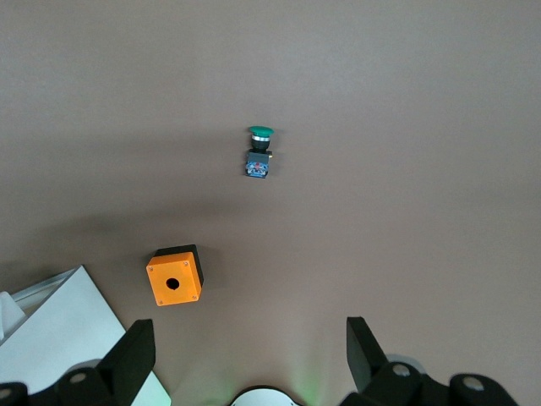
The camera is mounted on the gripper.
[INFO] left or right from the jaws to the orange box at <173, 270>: left
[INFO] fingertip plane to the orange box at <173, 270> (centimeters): 36.4
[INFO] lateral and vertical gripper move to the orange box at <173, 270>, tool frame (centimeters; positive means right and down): (-14.7, 9.1)
